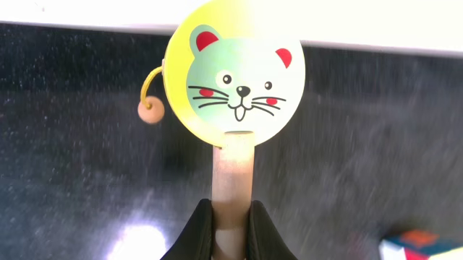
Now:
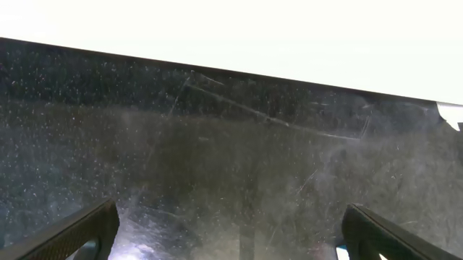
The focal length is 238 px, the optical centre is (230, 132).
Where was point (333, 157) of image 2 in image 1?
[376, 135]
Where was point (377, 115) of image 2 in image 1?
[430, 76]
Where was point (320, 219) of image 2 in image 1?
[361, 212]
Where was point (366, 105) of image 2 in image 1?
[416, 63]
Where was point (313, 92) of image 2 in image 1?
[351, 54]
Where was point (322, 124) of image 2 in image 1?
[362, 95]
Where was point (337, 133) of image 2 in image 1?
[380, 105]
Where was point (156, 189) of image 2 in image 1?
[166, 196]
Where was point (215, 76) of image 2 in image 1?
hidden
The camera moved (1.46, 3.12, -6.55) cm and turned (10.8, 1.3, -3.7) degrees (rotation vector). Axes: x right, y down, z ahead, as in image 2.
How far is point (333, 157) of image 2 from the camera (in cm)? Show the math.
Match in image 1: (376, 135)
Lens distortion: small
Without the rotation = (376, 135) rotated by (-10.8, -1.3, 3.7) degrees = (370, 190)
Parallax in x = 370 - 333 = 37 px
Pixels from centre = 370 - 230 = 140 px
Depth = (focal length * move right - pixels from centre * move ahead) / parallax = (238 * 1.46 - 140 * (-6.55)) / 37 = (347.48 - (-917)) / 37 = 1264.48 / 37 = 34.2 cm
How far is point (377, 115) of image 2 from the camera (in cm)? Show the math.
Match in image 1: (430, 76)
Lens distortion: small
Without the rotation = (430, 76) rotated by (-10.8, -1.3, 3.7) degrees = (419, 135)
Parallax in x = 419 - 377 = 42 px
Pixels from centre = 419 - 230 = 189 px
Depth = (focal length * move right - pixels from centre * move ahead) / parallax = (238 * 1.46 - 189 * (-6.55)) / 42 = (347.48 - (-1237.95)) / 42 = 1585.43 / 42 = 37.7 cm
